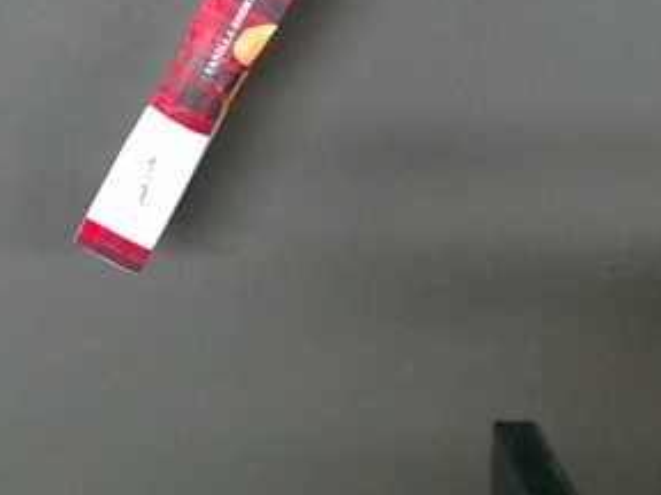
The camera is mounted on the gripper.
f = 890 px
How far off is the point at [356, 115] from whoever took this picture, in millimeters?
Its depth is about 556 millimeters.
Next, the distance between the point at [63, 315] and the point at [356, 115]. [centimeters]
It's about 23.5 centimeters.
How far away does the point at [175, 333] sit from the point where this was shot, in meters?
Maybe 0.600 meters.
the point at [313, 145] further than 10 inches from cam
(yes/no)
Yes.
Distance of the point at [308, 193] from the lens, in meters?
It's about 0.572 meters away.
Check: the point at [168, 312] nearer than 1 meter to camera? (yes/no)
Yes.
